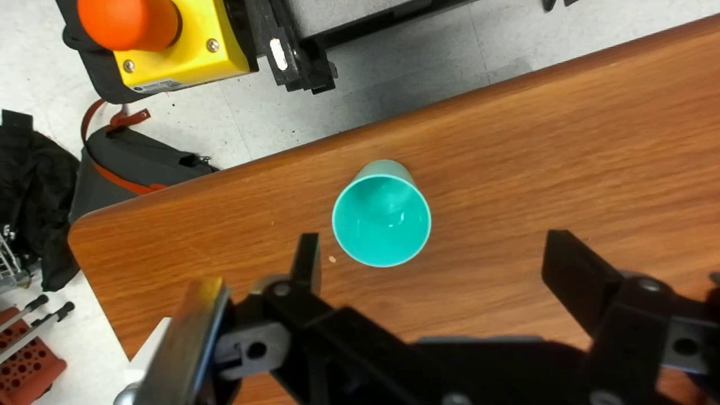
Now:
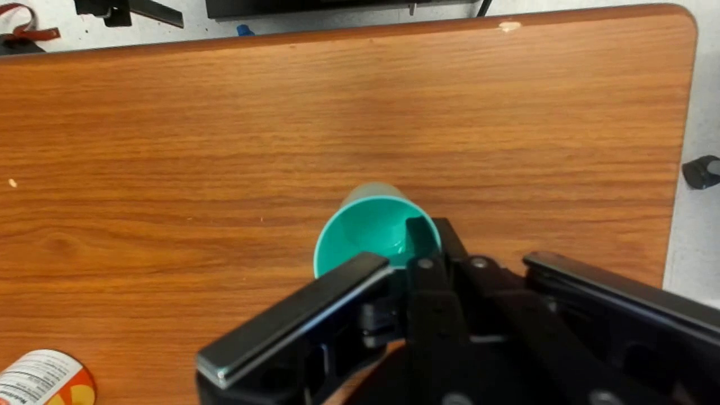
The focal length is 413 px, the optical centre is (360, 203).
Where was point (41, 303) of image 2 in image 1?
hidden
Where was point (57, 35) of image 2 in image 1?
[147, 115]
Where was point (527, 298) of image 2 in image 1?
on the gripper
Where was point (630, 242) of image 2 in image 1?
out of view
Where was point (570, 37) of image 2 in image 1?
out of view
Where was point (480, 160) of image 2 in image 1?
out of view
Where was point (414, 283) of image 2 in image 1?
on the gripper
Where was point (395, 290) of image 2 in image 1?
on the gripper
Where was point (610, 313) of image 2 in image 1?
on the gripper
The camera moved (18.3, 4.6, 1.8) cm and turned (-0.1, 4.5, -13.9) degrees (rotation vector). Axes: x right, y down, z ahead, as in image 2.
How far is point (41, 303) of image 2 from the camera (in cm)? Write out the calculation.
In image 1: hidden, so can't triangulate
Depth by eye ≈ 30.2 cm
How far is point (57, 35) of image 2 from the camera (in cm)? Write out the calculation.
In image 1: (147, 115)
Lens distortion: small
Without the rotation = (147, 115) rotated by (0.1, -4.5, 13.9) degrees = (134, 56)
Parallax in x = 134 - 57 = 77 px
Pixels from centre = 134 - 360 = -226 px
Depth = (focal length * move right - pixels from centre * move ahead) / parallax = (413 * 18.3 - (-226) * 1.8) / 77 = (7557.9 - (-406.8)) / 77 = 7964.7 / 77 = 103.4 cm
